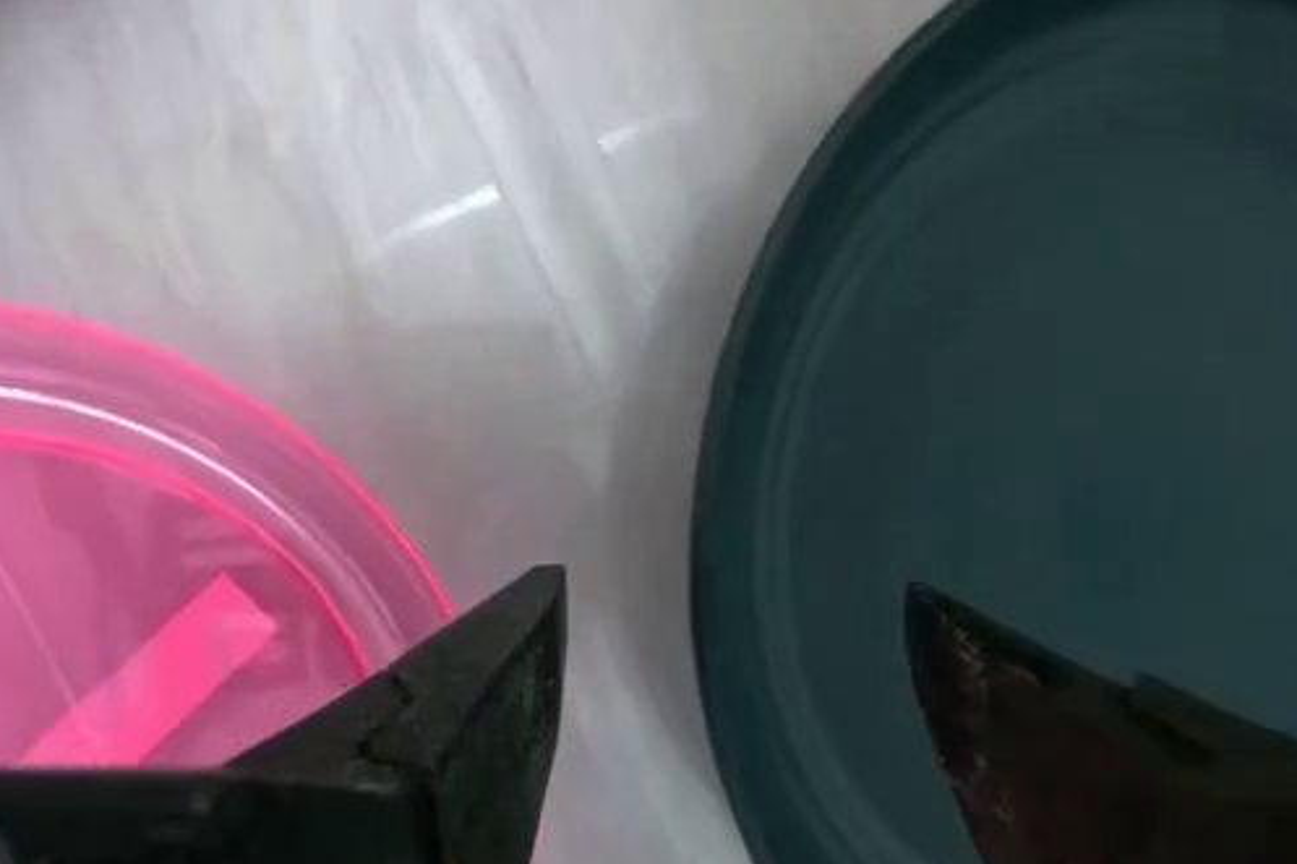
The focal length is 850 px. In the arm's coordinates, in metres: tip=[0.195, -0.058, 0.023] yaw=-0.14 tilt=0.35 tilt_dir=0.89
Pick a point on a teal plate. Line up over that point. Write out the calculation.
Teal plate: at (1094, 385)
Spot straight below the gripper: (681, 557)
Gap right in the image ≈ 0.077 m
Gap up in the image ≈ 0.028 m
Image right, in the arm's axes = (cos(yaw), sin(yaw)) = (cos(-0.14), sin(-0.14)) = (0.990, -0.140)
Image up, in the arm's axes = (-sin(yaw), cos(yaw)) = (0.140, 0.990)
Move = gap right × image right + gap up × image up = 0.077 × (0.990, -0.140) + 0.028 × (0.140, 0.990) = (0.080, 0.017) m
New position = tip + move = (0.195, -0.058) + (0.080, 0.017) = (0.275, -0.041) m
Distance to move = √(0.080² + 0.017²) = 0.082 m
Lined up already (within 0.02 m)? 0.082 ≥ 0.02, so no
